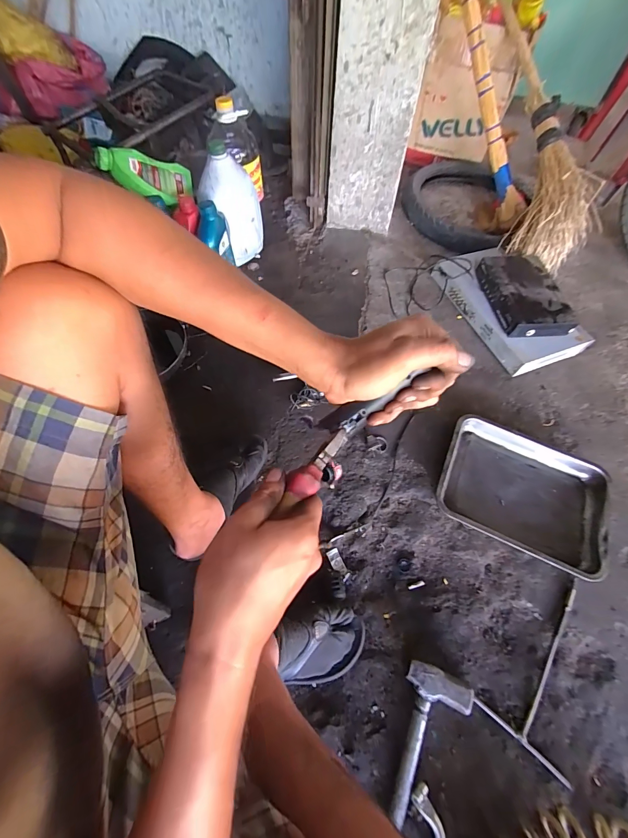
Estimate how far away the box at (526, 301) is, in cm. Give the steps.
Opposite edges: (500, 254), (547, 336)
Actual size ≈ 26.7 cm
Apparent size = √((547 − 500)² + (336 − 254)²) = 95 px
Focal length ≈ 340 px
Depth = focal length × actual size / apparent size = 340 × 26.7 / 95 = 95.6 cm
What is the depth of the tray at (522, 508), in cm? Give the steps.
Opposite edges: (444, 463), (608, 531)
Actual size ≈ 39.7 cm
Apparent size = √((608 − 444)² + (531 − 463)²) = 178 px
Depth = focal length × actual size / apparent size = 340 × 39.7 / 178 = 75.8 cm
